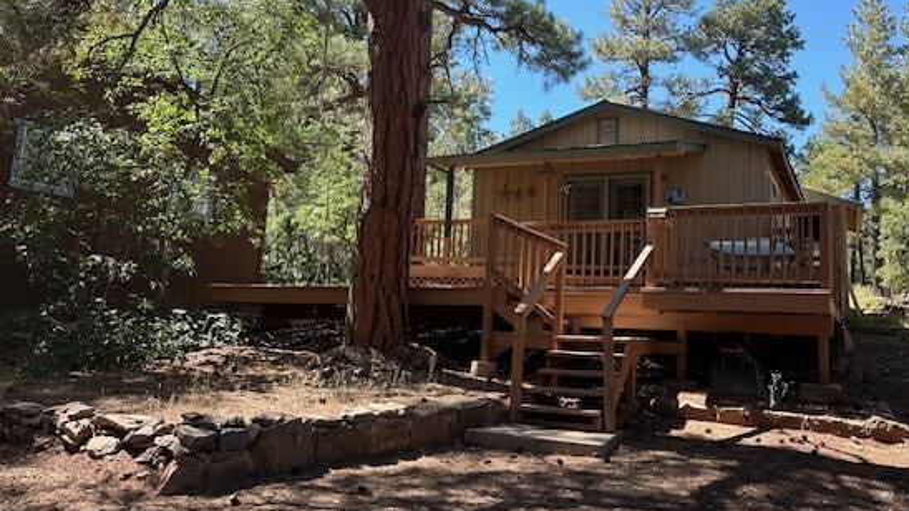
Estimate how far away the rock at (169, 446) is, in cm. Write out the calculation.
Edges: (157, 438), (189, 452)
Real span ≈ 20.2 cm
Span in pixels = √((189 − 157)² + (452 − 438)²) = 35 px
Focal length ≈ 750 px
Distance from the camera = focal length × real span ÷ span in pixels = 750 × 20.2 ÷ 35 = 432.9 cm
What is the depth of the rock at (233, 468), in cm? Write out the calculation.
Edges: (208, 471), (254, 471)
Real span ≈ 27.0 cm
Span in pixels = 254 − 208 = 46 px
Distance from the camera = focal length × real span ÷ span in pixels = 750 × 27.0 ÷ 46 = 440.2 cm
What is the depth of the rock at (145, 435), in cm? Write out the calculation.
Edges: (122, 444), (163, 424)
Real span ≈ 27.2 cm
Span in pixels = √((163 − 122)² + (444 − 424)²) = 46 px
Distance from the camera = focal length × real span ÷ span in pixels = 750 × 27.2 ÷ 46 = 443.5 cm
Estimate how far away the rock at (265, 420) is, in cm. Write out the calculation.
Edges: (251, 420), (282, 419)
Real span ≈ 20.4 cm
Span in pixels = √((282 − 251)² + (420 − 419)²) = 31 px
Distance from the camera = focal length × real span ÷ span in pixels = 750 × 20.4 ÷ 31 = 493.5 cm
